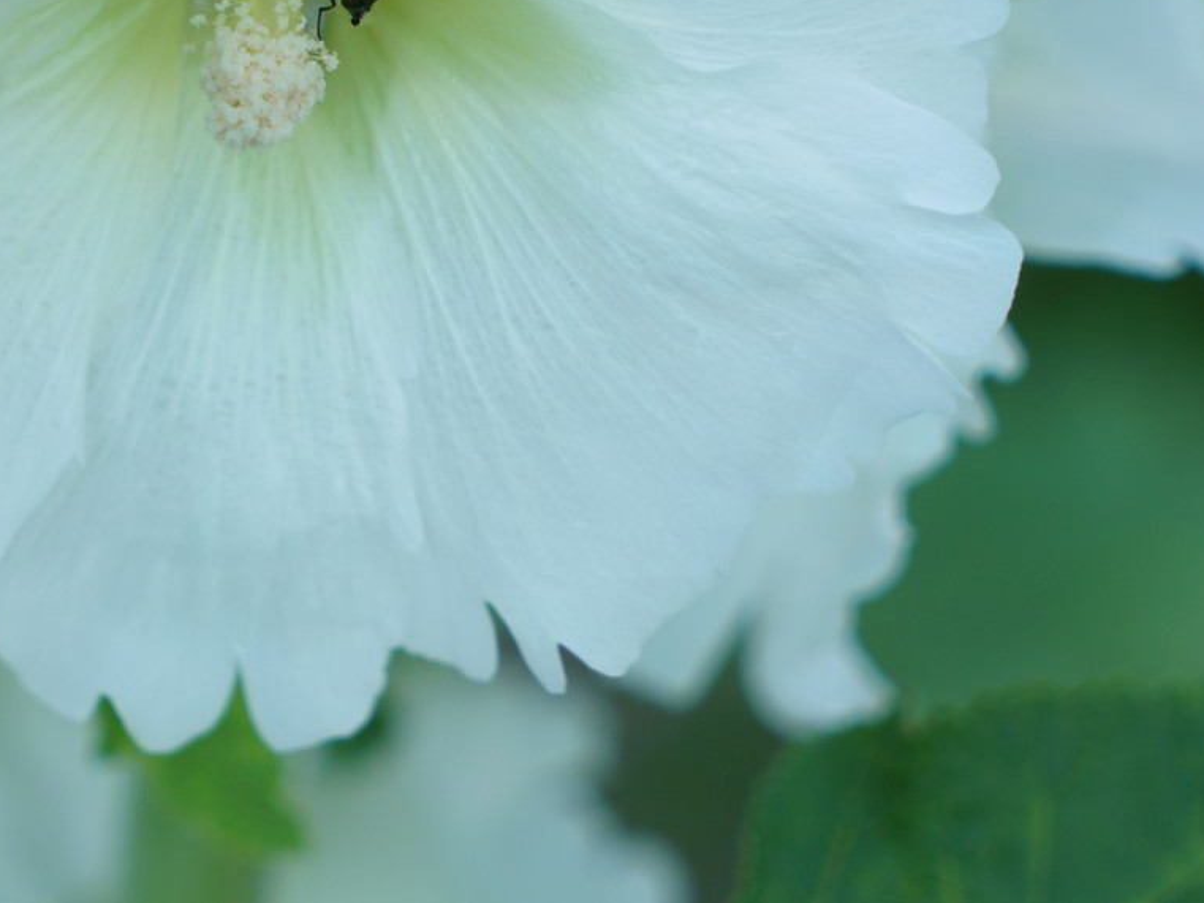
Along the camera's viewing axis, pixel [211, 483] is 6.1 inches out.
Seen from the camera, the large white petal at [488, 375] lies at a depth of 6.1 inches.
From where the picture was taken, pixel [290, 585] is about 6.1 inches away.
